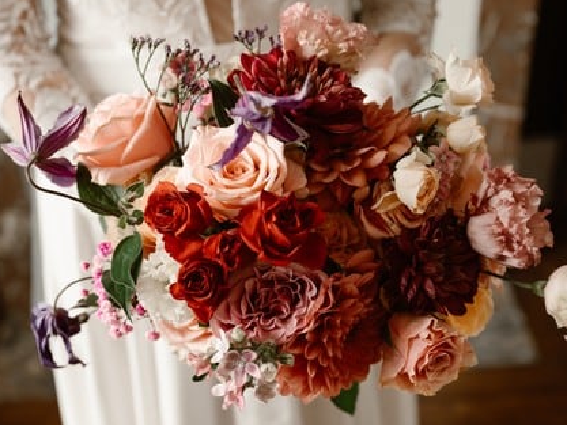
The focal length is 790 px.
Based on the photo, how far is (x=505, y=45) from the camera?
5.97 ft

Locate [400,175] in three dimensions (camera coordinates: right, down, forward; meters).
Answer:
(0.09, -0.03, 0.60)

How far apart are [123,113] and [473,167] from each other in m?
0.29

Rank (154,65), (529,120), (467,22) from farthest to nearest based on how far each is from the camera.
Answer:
(529,120), (467,22), (154,65)

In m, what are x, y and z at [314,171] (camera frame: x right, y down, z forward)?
(0.03, -0.03, 0.63)

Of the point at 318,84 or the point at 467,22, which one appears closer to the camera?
the point at 318,84

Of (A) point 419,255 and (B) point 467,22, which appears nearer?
(A) point 419,255

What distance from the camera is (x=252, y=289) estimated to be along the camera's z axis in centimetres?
60

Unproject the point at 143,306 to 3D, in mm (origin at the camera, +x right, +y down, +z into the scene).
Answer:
(-118, 79, 663)

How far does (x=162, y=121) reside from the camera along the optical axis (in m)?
0.65

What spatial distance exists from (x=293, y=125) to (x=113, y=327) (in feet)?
0.82

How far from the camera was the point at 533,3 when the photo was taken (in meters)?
1.77

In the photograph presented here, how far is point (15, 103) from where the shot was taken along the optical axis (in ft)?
3.05

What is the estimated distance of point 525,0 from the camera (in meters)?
1.77

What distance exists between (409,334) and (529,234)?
0.41ft

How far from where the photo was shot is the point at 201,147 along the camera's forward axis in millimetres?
613

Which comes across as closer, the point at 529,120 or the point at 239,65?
the point at 239,65

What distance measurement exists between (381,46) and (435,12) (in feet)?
0.41

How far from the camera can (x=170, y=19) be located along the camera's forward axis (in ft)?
3.24

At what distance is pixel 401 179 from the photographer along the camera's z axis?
599mm

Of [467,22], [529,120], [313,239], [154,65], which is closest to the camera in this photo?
[313,239]

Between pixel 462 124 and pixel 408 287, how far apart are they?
146 mm

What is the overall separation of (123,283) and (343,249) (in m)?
0.18
